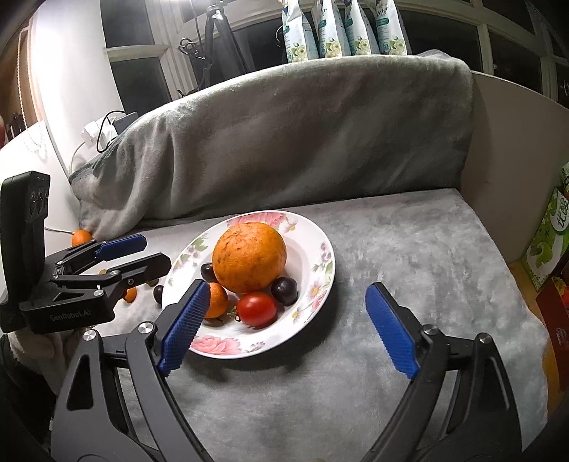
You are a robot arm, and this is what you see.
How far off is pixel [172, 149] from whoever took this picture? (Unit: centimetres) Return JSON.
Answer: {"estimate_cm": 27.4}
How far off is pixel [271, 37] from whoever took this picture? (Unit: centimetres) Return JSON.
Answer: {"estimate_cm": 95.7}
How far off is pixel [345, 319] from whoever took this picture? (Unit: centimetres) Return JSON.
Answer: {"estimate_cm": 16.6}
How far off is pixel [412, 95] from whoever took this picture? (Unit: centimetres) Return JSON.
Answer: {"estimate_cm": 19.6}
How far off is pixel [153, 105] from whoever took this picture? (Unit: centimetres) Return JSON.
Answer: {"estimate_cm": 77.0}
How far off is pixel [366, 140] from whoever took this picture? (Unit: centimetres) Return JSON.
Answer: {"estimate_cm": 24.3}
